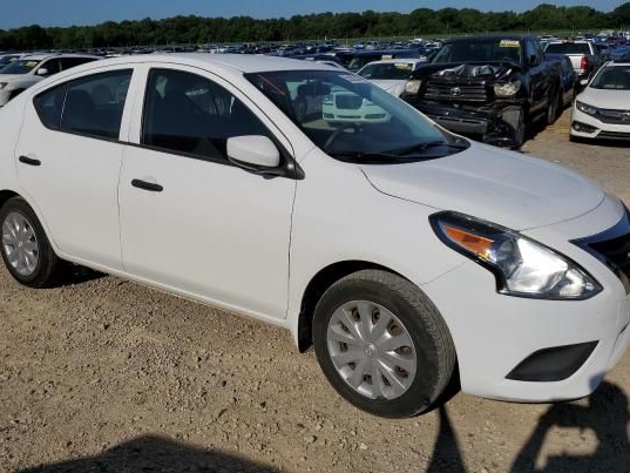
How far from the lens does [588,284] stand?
2729 mm

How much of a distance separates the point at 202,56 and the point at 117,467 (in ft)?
7.83

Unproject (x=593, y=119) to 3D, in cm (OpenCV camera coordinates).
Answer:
(479, -202, 1118)

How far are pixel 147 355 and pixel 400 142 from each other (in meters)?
1.93

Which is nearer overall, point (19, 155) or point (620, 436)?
point (620, 436)

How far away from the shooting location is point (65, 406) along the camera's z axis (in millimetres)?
3242

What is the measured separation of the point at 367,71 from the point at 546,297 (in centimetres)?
1271

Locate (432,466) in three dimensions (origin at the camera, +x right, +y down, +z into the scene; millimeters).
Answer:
(506, 993, 2809)

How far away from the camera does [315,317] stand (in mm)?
3206

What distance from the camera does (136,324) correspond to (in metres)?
4.17

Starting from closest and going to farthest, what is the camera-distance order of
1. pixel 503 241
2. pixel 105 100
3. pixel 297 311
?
pixel 503 241 < pixel 297 311 < pixel 105 100

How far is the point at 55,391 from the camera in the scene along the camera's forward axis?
133 inches

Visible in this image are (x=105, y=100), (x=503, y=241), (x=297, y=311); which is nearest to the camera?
(x=503, y=241)

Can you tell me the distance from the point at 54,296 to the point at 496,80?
26.9 ft

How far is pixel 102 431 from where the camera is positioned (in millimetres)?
3036

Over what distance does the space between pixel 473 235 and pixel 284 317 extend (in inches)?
42.8

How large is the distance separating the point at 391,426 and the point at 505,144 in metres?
4.89

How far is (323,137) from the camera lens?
334 cm

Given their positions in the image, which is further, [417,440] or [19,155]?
[19,155]

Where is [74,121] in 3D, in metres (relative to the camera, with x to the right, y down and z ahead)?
(-1.58, -0.76, 4.17)

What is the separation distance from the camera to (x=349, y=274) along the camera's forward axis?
315 centimetres

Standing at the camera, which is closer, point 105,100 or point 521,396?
point 521,396

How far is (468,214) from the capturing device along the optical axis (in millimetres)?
2847
